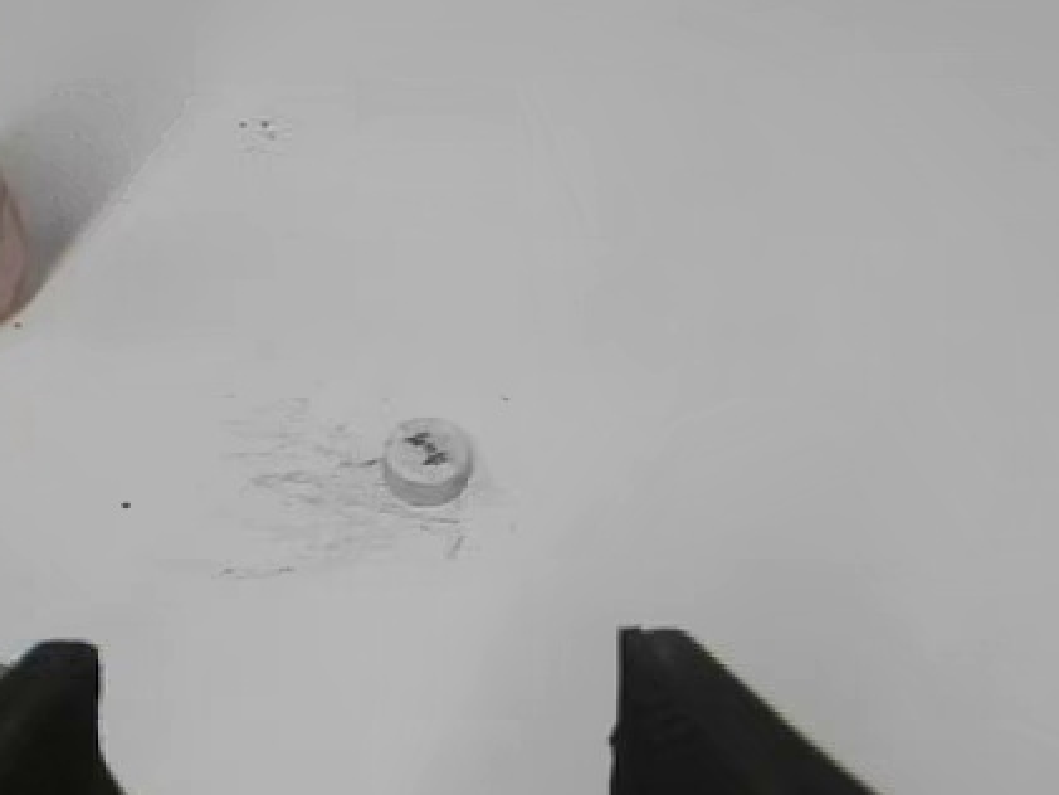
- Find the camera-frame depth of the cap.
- That's 411 mm.
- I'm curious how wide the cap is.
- Looks like 30 mm.
